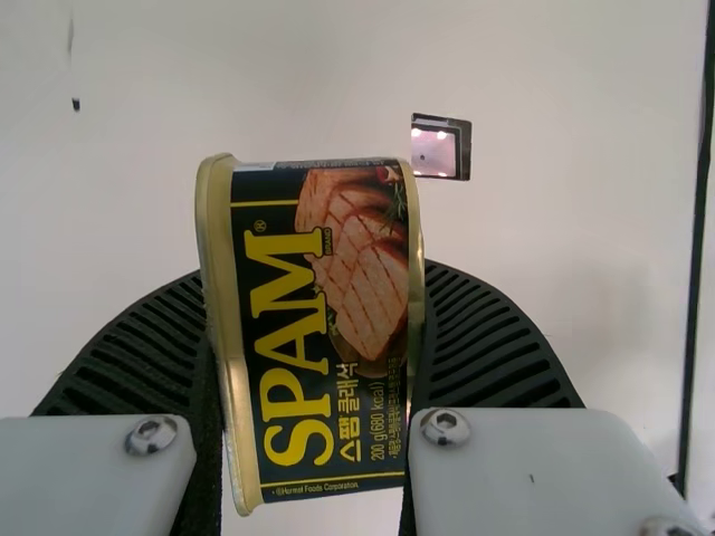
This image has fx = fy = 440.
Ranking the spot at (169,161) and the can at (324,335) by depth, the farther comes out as the spot at (169,161).
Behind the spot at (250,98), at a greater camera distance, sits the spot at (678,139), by 23 cm.
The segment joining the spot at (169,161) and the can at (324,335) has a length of 22 cm.
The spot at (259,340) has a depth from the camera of 10 cm.
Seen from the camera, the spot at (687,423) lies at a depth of 58 cm.
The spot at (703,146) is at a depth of 54 cm.
